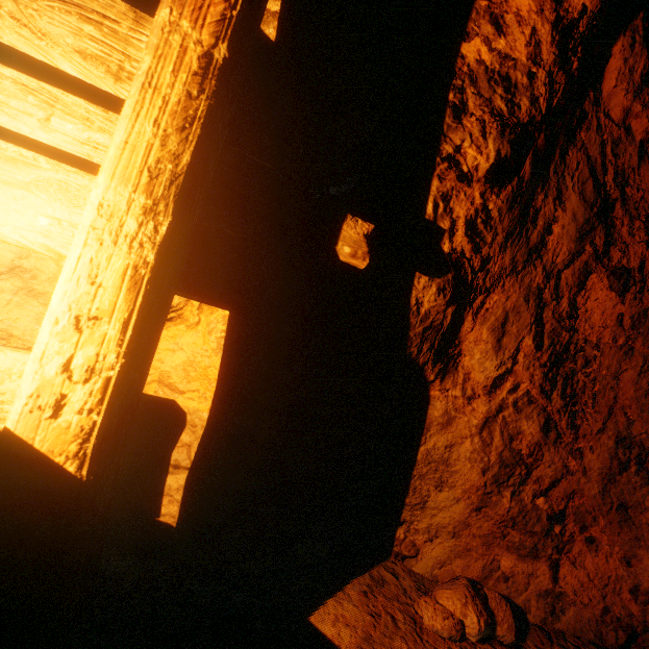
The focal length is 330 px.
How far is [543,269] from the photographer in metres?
1.99

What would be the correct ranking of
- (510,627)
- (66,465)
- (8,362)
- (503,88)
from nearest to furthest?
1. (66,465)
2. (8,362)
3. (503,88)
4. (510,627)

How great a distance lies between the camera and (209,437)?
1660 millimetres

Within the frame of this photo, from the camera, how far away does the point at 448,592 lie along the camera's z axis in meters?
1.86

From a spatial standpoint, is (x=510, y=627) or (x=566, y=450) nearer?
(x=510, y=627)

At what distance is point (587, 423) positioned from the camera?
2.23m

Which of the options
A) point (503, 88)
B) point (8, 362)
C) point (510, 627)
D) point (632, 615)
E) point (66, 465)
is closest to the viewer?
point (66, 465)

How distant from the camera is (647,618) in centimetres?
205

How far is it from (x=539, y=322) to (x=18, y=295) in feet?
8.76

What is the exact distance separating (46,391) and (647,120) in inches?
124

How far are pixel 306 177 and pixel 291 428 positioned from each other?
46.3 inches

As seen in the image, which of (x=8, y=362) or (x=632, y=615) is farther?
(x=632, y=615)

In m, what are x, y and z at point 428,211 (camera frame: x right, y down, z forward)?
(0.49, -0.53, 1.56)

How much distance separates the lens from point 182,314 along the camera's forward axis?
1573 millimetres

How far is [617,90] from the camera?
6.21 ft

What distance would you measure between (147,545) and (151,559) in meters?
0.07

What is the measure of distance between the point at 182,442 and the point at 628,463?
2854 millimetres

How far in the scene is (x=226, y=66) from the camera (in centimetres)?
81

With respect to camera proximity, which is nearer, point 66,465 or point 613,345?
point 66,465

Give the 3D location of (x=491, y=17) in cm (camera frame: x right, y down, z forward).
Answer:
(74, -136, 147)

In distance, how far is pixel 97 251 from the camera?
0.73 m

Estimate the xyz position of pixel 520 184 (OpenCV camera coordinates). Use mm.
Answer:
(1001, -713, 1695)

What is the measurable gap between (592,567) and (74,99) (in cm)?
351
